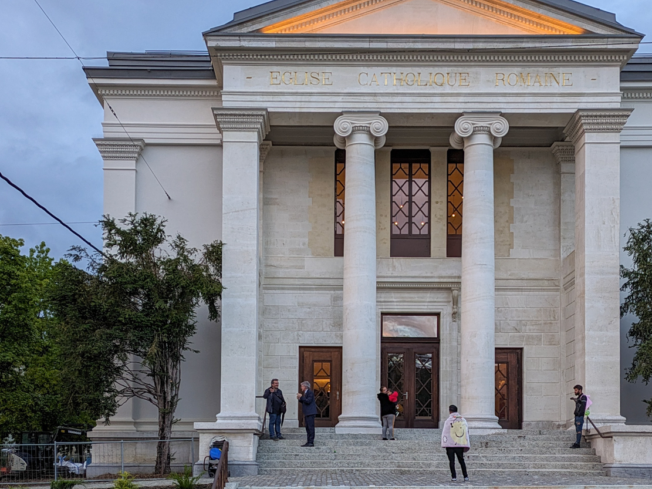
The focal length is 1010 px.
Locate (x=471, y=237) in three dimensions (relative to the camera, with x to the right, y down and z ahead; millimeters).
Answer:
(3835, -187, 26427)

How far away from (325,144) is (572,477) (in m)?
13.4

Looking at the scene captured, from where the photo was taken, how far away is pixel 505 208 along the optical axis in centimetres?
2995

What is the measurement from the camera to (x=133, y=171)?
1172 inches

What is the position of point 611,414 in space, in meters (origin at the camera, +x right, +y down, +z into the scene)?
(7.18, 4.28, 25.02)

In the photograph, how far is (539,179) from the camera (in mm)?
30035

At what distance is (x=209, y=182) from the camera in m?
29.8

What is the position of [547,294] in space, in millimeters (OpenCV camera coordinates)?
(6531, 1490, 29461)

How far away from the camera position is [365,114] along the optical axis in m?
27.0

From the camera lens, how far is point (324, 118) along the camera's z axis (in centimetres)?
2740

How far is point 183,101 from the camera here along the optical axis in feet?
98.3

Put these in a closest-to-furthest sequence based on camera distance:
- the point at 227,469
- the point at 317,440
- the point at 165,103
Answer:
the point at 227,469 < the point at 317,440 < the point at 165,103

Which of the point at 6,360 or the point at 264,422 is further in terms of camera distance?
the point at 6,360

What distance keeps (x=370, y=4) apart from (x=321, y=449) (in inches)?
476

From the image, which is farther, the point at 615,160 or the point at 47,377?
the point at 47,377

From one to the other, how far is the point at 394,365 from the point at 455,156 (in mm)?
6518

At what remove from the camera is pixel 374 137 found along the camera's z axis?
2724 cm

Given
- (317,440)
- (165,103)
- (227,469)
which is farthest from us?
(165,103)

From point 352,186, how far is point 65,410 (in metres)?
10.6

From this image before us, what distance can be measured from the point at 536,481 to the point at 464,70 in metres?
11.8

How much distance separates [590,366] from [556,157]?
717 cm

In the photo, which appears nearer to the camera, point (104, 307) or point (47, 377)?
point (104, 307)

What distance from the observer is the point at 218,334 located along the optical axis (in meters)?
28.9
